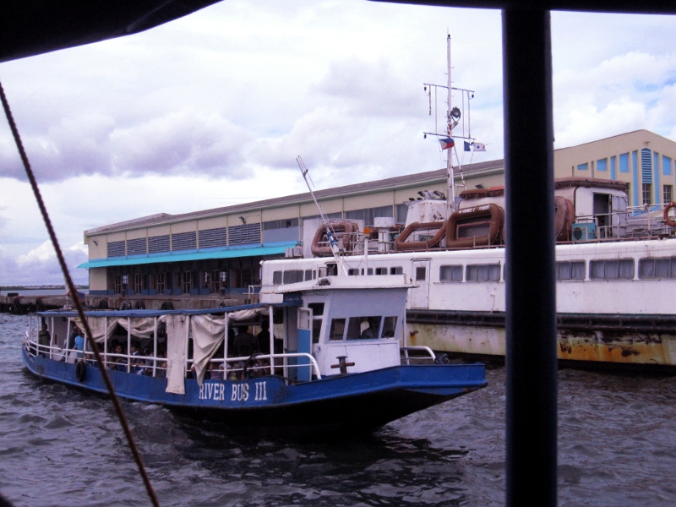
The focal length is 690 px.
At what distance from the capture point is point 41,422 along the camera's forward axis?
54.9 ft

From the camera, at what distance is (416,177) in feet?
148

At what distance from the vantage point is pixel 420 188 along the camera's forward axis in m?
40.4

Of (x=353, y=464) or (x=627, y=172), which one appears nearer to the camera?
(x=353, y=464)

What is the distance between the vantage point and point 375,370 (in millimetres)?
12094

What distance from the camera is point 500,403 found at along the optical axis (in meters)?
16.8

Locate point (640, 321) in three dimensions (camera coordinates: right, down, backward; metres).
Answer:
(8.28, 1.87, -19.00)

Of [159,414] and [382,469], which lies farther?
[159,414]

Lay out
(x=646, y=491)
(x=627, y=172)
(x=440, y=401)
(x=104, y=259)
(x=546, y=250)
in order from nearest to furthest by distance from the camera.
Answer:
(x=546, y=250) → (x=646, y=491) → (x=440, y=401) → (x=627, y=172) → (x=104, y=259)

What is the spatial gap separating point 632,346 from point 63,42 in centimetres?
1939

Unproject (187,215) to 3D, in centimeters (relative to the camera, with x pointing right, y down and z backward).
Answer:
(-1322, -330, -6072)

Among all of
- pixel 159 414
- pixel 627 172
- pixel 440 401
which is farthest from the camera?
pixel 627 172

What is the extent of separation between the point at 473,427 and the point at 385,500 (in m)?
4.81

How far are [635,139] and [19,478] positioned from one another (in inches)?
1297

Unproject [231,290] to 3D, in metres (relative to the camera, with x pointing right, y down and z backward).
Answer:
(-8.35, 2.87, -54.12)

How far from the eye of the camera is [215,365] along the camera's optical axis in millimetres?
15422

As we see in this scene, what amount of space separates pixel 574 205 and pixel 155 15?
932 inches

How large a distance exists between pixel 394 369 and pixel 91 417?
29.6ft

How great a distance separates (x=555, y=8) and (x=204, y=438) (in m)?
13.4

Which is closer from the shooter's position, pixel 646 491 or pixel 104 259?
pixel 646 491

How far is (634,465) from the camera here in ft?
38.8

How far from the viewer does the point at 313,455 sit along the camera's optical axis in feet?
41.5

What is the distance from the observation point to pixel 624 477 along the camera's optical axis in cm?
1128
